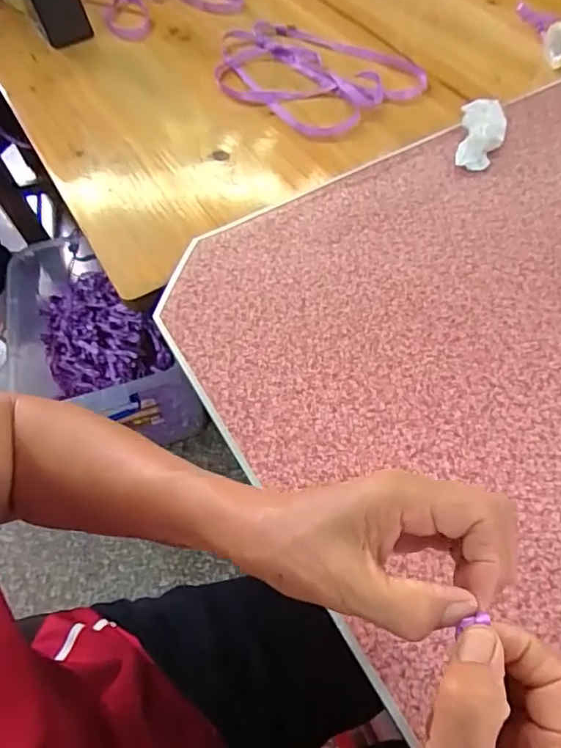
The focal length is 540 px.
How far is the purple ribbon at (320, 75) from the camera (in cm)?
71.6
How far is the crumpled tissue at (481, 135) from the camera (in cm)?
56.0
